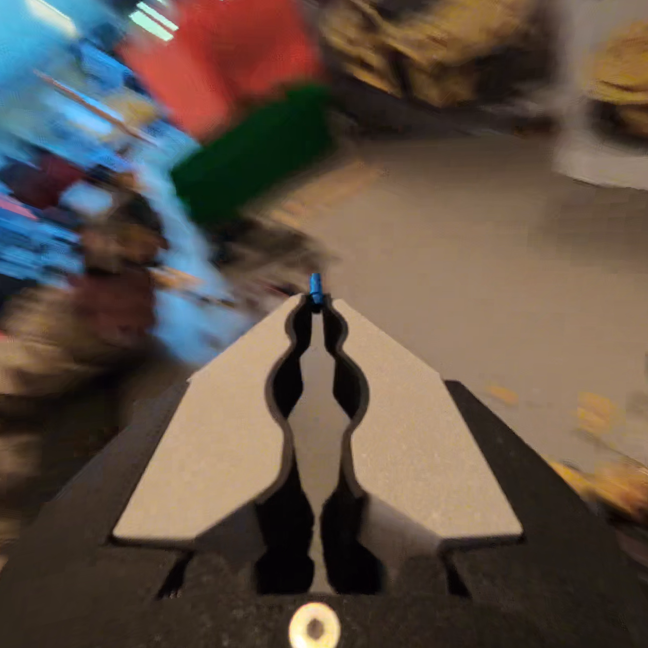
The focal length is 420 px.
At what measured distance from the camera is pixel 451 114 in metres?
0.525

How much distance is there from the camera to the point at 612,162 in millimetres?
322

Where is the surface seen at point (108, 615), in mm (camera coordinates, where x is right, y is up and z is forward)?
(-28, -39, 52)

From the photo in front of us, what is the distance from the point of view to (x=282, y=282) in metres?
0.456

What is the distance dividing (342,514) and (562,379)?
0.146 metres

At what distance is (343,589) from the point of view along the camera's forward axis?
0.662 feet

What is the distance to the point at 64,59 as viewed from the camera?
4.684m

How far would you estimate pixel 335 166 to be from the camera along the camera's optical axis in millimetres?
649

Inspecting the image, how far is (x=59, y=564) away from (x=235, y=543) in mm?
25

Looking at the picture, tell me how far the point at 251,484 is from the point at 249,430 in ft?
0.043

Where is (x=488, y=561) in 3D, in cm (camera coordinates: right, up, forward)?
(2.4, -3.5, 5.9)

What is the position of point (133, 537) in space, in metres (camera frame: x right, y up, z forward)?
(-0.029, -0.033, 0.062)

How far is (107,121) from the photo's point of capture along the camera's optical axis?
3452 millimetres

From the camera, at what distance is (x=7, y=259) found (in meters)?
3.570

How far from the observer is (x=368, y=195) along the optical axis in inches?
20.54

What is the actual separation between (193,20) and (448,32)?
50.5cm
